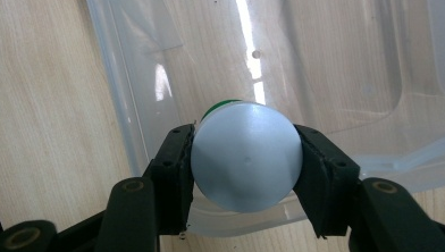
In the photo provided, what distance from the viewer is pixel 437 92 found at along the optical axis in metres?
0.196

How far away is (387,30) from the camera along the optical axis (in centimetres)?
18.9

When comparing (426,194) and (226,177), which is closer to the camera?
(226,177)

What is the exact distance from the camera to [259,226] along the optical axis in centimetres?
20.0

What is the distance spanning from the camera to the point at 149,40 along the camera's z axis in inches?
7.20

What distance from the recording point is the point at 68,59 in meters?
0.183

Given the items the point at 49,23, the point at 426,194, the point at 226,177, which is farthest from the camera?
the point at 426,194

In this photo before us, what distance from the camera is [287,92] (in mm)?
190

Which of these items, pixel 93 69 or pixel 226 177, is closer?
pixel 226 177

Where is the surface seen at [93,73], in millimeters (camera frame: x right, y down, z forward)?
(-97, -40, 184)

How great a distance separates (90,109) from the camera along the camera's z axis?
187 millimetres

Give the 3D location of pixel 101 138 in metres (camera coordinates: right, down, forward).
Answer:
(-0.093, 0.009, 0.189)

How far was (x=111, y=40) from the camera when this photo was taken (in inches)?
7.17

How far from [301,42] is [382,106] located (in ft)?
0.273

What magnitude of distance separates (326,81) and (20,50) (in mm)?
231

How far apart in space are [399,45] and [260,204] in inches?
7.28

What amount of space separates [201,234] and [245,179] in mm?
134

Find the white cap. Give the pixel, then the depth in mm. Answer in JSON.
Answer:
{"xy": [245, 157], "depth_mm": 85}
